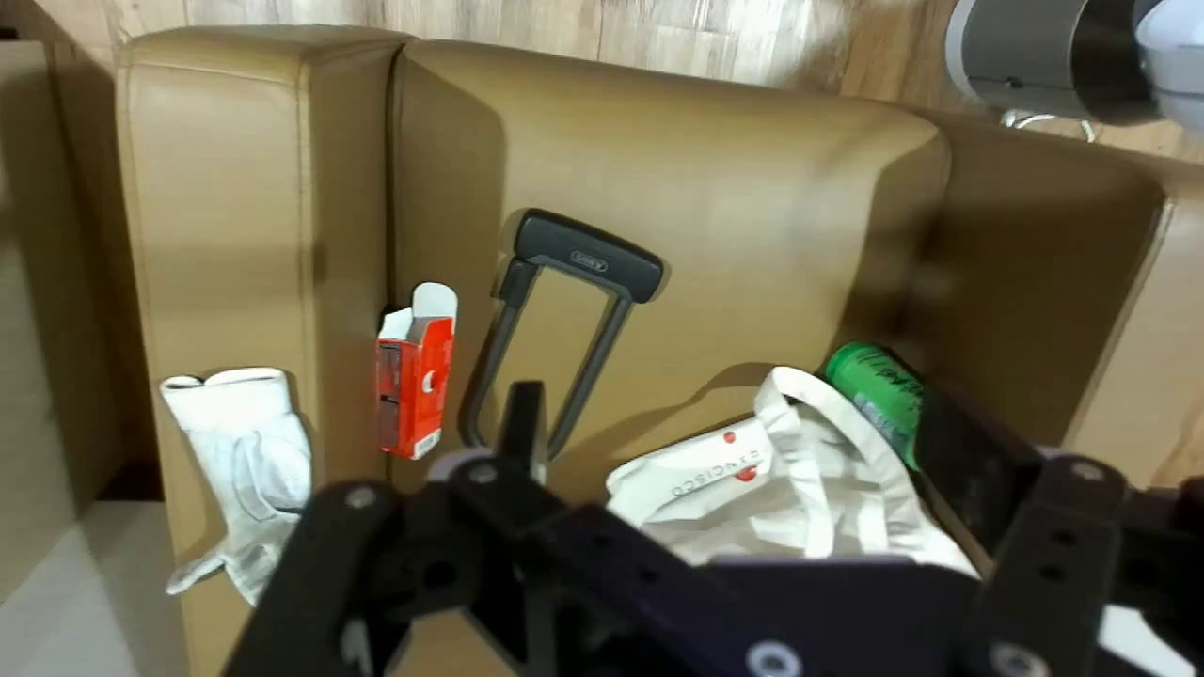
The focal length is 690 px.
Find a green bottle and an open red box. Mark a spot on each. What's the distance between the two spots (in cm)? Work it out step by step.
Green bottle: at (876, 390), depth ≈ 69.9 cm
Open red box: at (413, 381), depth ≈ 66.4 cm
Gap across the image ≈ 45.9 cm
Depth gap = 69.9 - 66.4 = 3.5 cm
Straight-line distance = √(gap across the image² + depth gap²) = √(45.9² + 3.5²) = 46.0 cm
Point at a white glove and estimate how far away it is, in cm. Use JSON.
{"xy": [247, 470], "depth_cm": 42.7}
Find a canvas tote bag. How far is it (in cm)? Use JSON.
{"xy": [714, 470], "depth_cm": 74.4}
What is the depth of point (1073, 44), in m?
0.85
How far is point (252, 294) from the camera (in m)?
0.41
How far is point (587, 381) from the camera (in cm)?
70.1
